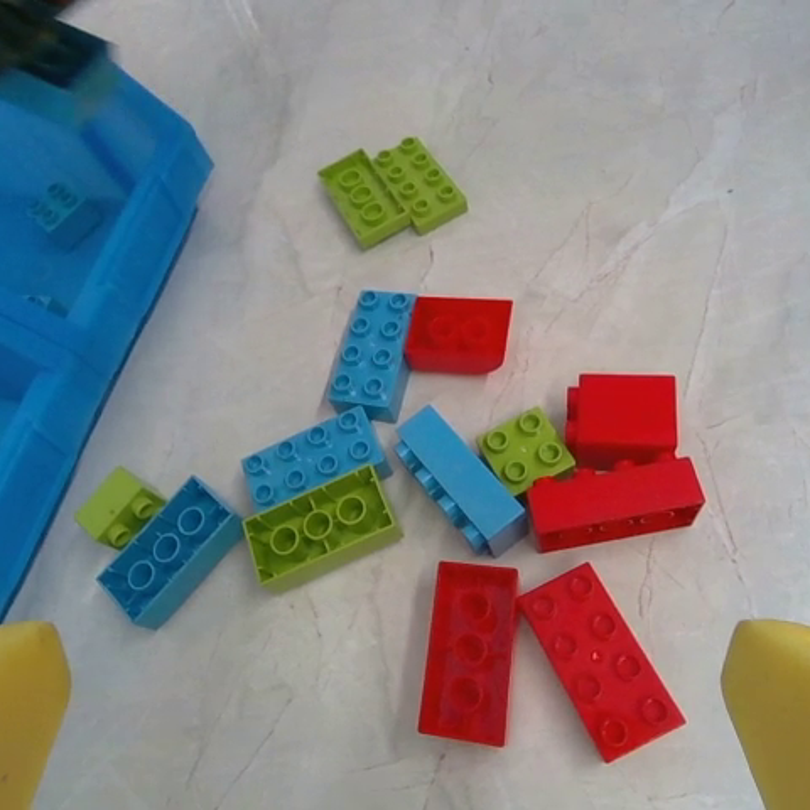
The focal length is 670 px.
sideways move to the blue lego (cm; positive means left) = 10.2
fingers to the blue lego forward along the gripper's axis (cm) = 17.8
